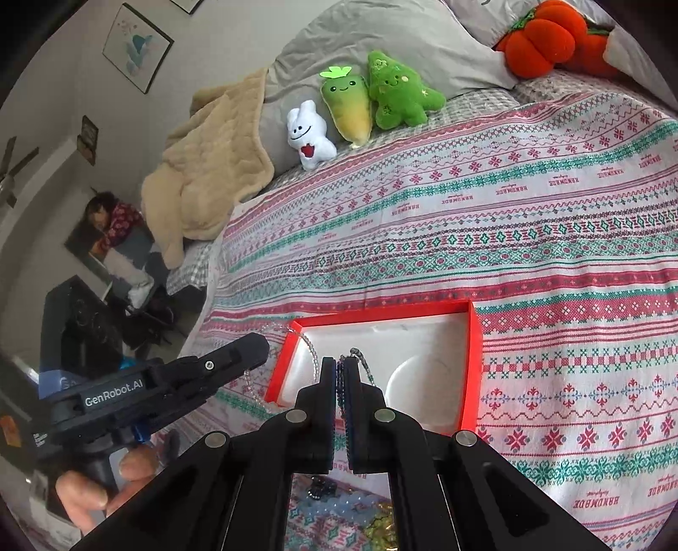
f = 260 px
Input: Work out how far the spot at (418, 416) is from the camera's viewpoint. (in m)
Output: It's roughly 0.159 m from the lens.
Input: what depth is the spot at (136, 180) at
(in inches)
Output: Approximately 60.3 in.
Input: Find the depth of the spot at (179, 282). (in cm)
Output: 106.4 cm.
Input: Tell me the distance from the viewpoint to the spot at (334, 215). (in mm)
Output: The spot at (334, 215) sits about 415 mm away.
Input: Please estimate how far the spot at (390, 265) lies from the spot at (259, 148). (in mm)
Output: Around 656 mm, point to point.
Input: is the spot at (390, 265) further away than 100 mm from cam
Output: Yes
